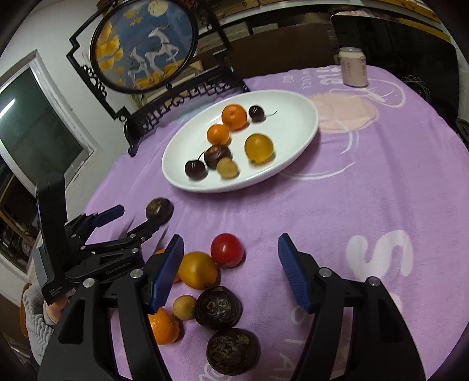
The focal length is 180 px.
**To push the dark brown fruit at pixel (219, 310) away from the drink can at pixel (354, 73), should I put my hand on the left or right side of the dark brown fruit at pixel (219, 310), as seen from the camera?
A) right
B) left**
A)

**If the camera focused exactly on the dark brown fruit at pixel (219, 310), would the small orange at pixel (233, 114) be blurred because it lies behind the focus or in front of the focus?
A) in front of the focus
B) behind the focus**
B)

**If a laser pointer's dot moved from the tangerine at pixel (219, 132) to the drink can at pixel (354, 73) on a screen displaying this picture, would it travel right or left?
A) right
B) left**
A)

